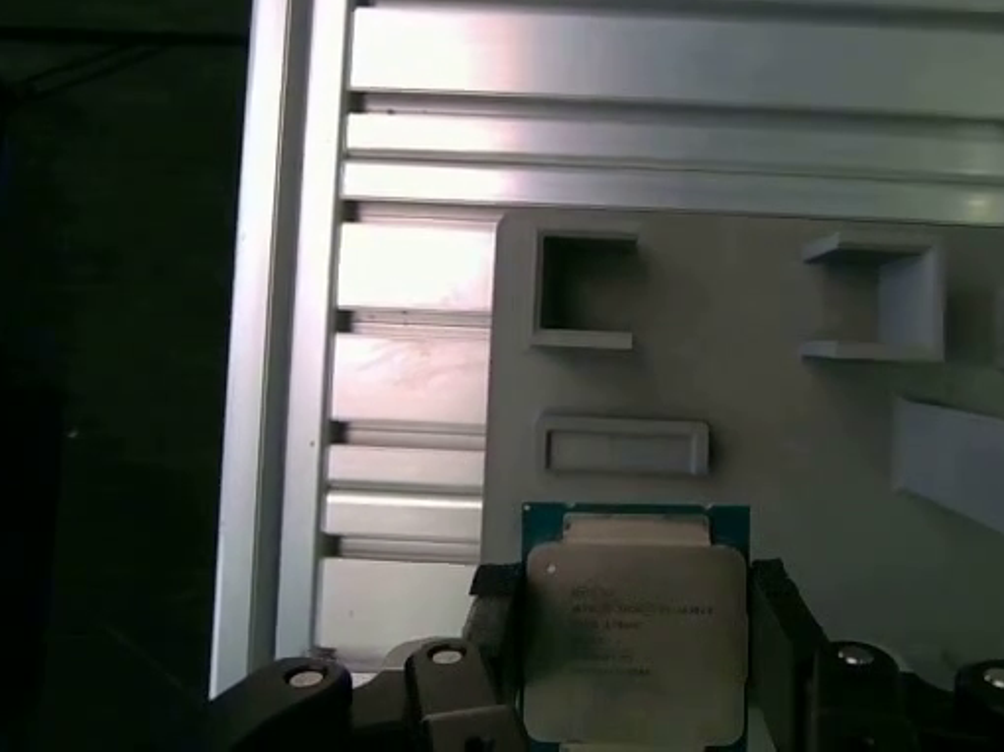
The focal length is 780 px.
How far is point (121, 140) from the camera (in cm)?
114.7
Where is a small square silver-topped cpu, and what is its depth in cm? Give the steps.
Position in the image: (636, 658)
Edges: (529, 643), (747, 647)
Size in the image = √((747 - 529)² + (647 - 643)²) = 218 px
Actual size ≈ 4.2 cm
Distance = focal length × actual size / size in the image = 780 × 4.2 / 218 = 15.0 cm
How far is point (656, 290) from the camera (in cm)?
27.5
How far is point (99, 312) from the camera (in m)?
1.135
